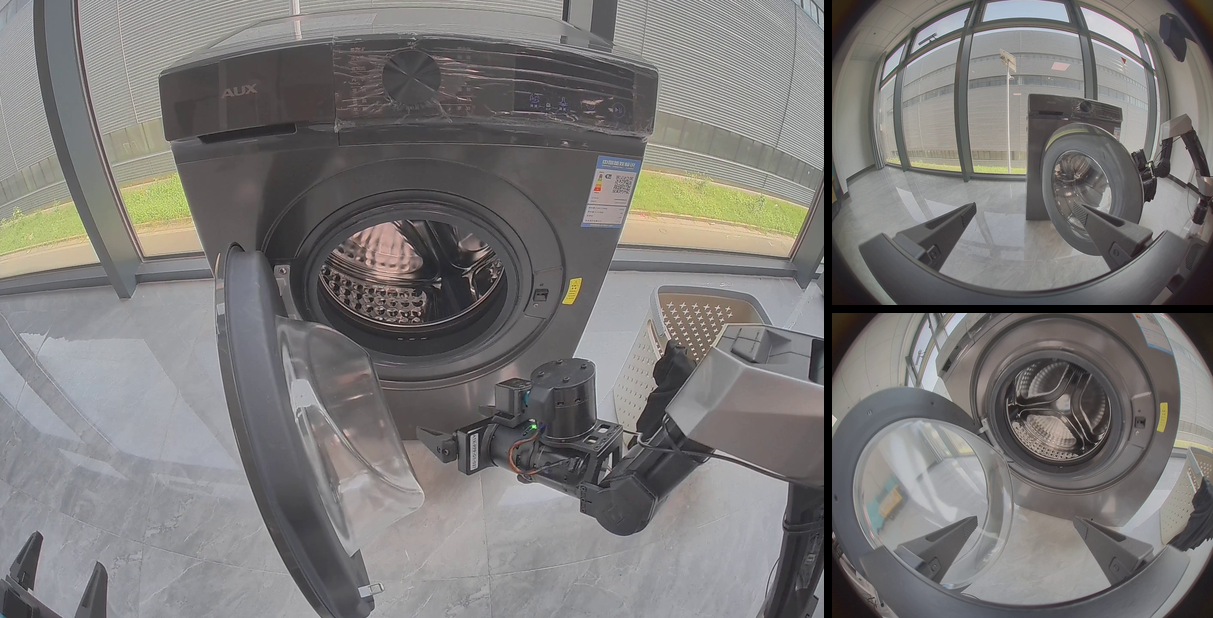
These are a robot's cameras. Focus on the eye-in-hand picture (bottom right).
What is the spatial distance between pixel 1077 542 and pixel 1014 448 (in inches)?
18.88

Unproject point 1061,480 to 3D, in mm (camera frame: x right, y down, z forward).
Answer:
(117, 45, 300)

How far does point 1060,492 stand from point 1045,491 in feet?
0.199

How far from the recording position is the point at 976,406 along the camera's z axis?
0.265m

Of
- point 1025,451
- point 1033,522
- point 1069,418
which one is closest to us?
point 1025,451

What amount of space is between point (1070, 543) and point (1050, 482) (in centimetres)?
32.0

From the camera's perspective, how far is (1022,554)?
1.287 feet

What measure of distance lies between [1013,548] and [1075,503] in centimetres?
37.7

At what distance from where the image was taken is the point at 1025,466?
1.120 feet

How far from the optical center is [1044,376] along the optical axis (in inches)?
14.53

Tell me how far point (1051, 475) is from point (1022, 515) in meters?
0.382

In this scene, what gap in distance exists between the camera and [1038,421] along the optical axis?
0.517 metres

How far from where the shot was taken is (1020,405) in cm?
49.7

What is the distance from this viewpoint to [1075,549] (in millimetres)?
333

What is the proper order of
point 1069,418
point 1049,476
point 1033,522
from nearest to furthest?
point 1049,476
point 1069,418
point 1033,522

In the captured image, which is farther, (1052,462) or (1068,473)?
(1052,462)

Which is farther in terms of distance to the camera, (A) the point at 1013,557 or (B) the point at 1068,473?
(A) the point at 1013,557

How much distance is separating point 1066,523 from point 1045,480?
29.6cm

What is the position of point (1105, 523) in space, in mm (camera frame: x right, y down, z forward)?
(362, 255, 336)

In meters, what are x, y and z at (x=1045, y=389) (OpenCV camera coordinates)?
(0.103, -0.353, 0.403)

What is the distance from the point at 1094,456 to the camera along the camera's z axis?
0.229 m

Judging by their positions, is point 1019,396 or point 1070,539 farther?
point 1019,396

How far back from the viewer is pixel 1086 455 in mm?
259
